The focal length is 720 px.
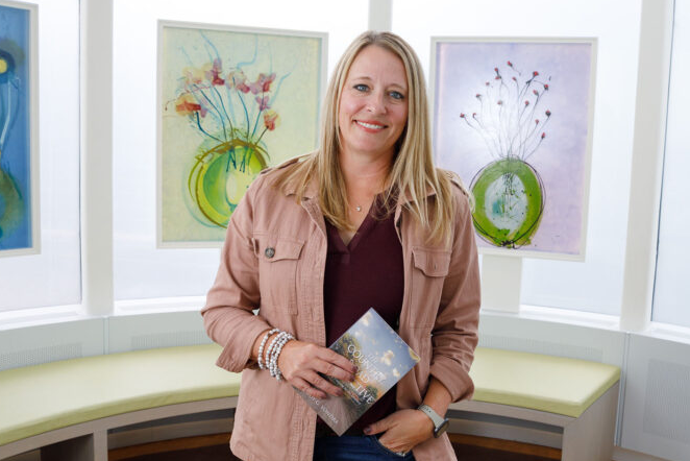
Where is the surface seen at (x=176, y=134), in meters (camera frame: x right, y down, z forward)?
(-0.94, -0.54, 4.02)

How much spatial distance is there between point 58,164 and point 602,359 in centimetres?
321

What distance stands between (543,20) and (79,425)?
334 cm

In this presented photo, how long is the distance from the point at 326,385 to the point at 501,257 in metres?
3.06

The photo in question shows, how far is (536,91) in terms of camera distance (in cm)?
414

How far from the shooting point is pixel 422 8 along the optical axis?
448 cm

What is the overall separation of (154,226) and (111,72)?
3.02 feet

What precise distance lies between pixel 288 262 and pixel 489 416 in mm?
3126

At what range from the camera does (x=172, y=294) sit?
4.45m

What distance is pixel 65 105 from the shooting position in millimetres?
3942

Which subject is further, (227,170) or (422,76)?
(227,170)

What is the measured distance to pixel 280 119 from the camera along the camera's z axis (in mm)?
4218

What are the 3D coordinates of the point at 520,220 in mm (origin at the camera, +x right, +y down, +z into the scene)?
(1006, -56, 4178)

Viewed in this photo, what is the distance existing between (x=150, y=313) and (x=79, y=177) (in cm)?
85

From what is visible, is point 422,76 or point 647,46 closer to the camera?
point 422,76

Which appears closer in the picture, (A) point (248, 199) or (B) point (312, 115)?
(A) point (248, 199)

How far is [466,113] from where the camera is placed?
425 centimetres

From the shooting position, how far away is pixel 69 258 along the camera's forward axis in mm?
4053

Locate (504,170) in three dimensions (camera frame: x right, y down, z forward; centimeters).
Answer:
(92, -34, 419)

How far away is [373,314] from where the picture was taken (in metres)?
1.46

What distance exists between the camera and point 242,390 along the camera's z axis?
167cm
